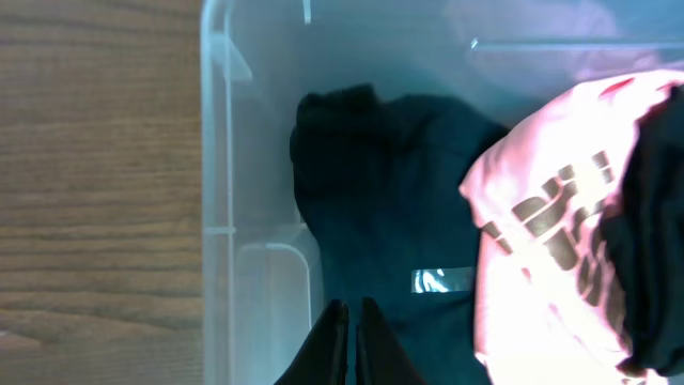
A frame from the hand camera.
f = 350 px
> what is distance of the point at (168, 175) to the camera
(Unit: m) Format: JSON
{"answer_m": 0.228}
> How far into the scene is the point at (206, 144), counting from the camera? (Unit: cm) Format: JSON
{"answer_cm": 23.1}
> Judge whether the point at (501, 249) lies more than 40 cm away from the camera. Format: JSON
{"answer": false}
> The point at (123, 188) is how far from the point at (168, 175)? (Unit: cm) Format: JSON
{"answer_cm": 3.0}
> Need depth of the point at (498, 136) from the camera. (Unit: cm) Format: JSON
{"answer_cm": 19.4}
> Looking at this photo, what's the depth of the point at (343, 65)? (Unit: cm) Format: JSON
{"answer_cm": 23.9}
